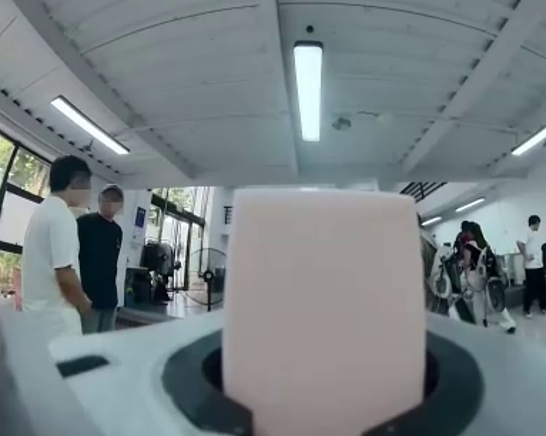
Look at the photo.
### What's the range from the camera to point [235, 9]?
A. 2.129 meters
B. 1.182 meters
B

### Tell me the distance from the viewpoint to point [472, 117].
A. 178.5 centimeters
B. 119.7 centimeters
A

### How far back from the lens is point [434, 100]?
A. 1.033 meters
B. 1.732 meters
B

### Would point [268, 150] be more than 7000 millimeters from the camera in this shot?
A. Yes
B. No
B

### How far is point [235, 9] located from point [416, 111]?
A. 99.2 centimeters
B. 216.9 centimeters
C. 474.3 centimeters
B

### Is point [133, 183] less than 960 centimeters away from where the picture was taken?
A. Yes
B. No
A

